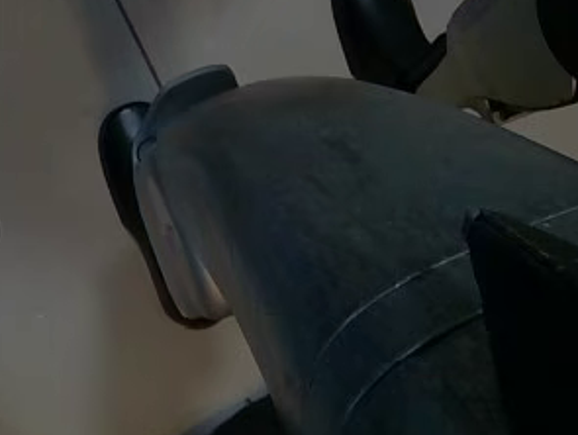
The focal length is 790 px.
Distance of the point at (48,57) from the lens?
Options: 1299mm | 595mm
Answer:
595mm
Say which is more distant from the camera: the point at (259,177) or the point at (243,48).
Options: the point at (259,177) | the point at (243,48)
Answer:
the point at (243,48)
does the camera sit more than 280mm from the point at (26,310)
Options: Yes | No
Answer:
Yes
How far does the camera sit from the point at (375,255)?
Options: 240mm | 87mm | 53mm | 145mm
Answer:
145mm
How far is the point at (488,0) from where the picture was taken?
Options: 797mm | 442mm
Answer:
442mm
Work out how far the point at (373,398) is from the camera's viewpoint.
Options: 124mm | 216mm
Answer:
124mm
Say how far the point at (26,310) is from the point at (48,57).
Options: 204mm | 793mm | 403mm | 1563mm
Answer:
204mm
